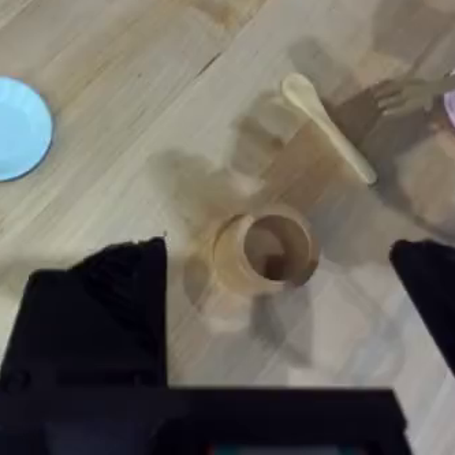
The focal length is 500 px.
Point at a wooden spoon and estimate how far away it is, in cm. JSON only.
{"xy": [297, 88], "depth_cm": 40.8}
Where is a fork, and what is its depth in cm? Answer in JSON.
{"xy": [406, 94], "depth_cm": 35.9}
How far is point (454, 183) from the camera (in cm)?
41.4
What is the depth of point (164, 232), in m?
0.372
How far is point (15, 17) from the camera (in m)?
0.390
